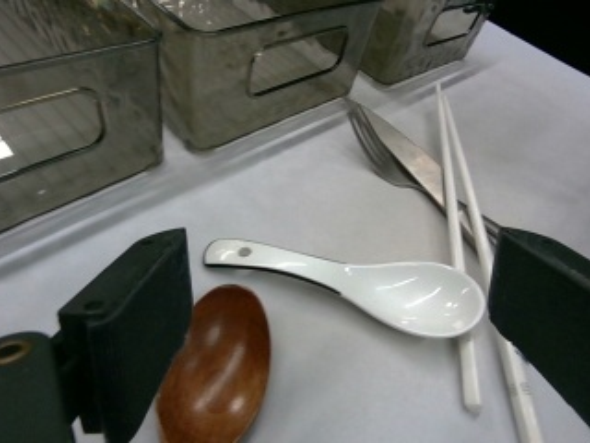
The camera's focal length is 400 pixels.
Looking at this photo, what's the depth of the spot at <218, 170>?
23.9 cm.
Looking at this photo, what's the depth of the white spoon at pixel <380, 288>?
19.5 cm.
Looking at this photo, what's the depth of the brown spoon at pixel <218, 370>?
15.2 cm.
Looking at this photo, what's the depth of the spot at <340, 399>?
16.8 cm.
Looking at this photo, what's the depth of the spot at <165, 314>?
8.2 cm.
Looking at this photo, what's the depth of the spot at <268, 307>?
18.9 cm.
